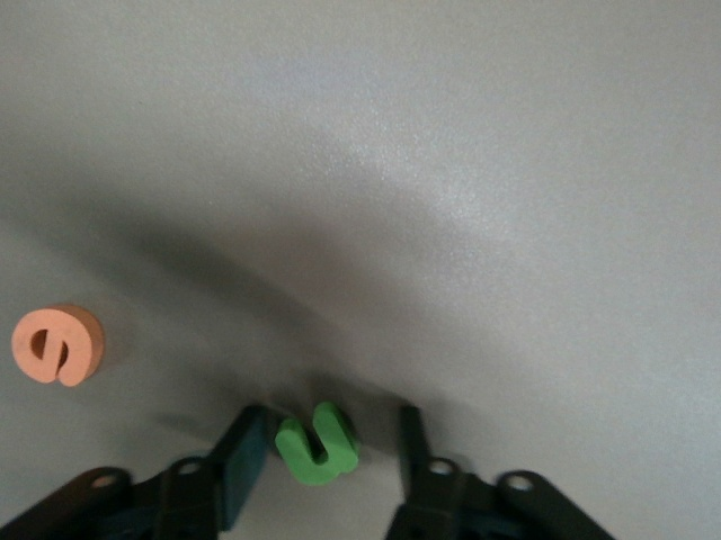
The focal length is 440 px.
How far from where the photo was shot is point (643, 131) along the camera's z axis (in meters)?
0.14

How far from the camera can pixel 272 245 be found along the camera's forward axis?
0.14 meters

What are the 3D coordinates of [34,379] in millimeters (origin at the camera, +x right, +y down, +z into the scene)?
(-113, 37, 148)

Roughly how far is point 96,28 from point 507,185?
0.14m

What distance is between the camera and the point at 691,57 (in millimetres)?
142

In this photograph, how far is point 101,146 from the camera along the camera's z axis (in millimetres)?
139

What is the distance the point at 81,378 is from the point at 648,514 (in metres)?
0.21

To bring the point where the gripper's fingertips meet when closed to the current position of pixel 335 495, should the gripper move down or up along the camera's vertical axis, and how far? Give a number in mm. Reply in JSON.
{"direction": "down", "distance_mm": 22}

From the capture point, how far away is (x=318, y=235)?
145 millimetres

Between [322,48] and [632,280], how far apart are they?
131mm

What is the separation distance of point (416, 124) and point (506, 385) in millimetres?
96

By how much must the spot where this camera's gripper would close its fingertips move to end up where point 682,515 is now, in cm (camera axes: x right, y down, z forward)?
(13.2, 3.3, 0.0)

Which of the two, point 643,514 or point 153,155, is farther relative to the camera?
point 643,514

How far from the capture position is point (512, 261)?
0.15 m

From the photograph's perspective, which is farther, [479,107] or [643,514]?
[643,514]

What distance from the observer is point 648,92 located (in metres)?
0.14

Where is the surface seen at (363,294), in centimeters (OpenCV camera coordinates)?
(0.0, 0.8, 14.8)

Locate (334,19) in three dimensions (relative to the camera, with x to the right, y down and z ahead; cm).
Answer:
(-0.9, -8.0, 13.6)

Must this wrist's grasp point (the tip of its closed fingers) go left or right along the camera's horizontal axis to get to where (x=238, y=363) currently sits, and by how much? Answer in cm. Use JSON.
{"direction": "left", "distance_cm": 3.2}

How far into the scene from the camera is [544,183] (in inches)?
5.73

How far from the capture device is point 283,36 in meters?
0.14

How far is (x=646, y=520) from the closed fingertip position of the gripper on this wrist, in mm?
123

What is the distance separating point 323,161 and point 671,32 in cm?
12.1
